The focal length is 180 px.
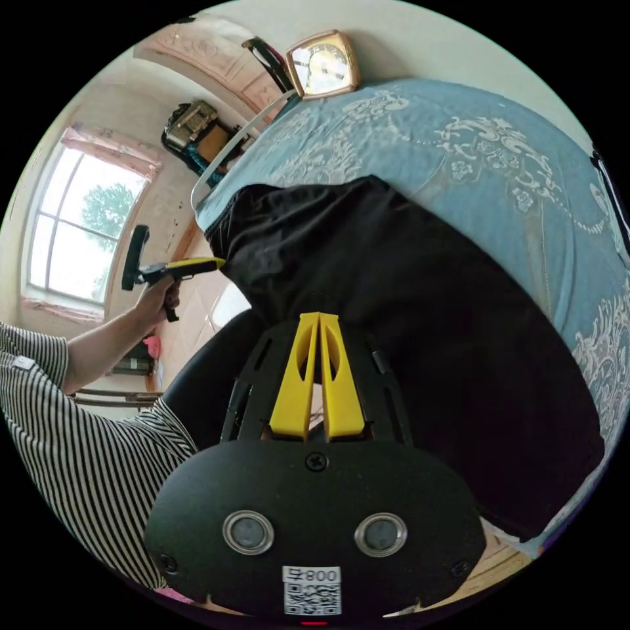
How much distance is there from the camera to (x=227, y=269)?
0.436 meters

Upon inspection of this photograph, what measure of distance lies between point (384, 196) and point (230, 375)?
46.1 centimetres

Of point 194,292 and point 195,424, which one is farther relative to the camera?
point 194,292

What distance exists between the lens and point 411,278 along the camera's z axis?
230 millimetres

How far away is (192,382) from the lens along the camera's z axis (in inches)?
13.45

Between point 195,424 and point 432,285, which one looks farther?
point 195,424

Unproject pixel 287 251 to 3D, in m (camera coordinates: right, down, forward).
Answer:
(-0.062, -0.138, 0.350)

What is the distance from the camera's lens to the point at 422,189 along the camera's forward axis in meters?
0.261

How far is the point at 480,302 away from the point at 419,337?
3.82 inches

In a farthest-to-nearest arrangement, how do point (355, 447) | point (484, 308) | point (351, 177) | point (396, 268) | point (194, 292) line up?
point (194, 292) → point (351, 177) → point (396, 268) → point (484, 308) → point (355, 447)

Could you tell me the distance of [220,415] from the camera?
13.25 inches

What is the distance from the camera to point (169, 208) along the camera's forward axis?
2206mm

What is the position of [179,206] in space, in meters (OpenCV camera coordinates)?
(-2.426, -2.001, 2.301)

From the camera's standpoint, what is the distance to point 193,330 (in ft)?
6.502

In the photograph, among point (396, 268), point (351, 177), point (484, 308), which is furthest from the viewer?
point (351, 177)

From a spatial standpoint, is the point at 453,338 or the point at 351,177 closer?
the point at 453,338

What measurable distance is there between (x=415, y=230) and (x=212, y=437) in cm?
56.2

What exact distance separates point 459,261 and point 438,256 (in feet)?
0.100

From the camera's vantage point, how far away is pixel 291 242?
34.8cm

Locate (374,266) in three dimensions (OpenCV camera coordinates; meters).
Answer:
(0.084, -0.083, 0.264)

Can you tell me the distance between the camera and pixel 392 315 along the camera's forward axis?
0.236 m

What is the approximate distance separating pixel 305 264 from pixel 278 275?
61mm
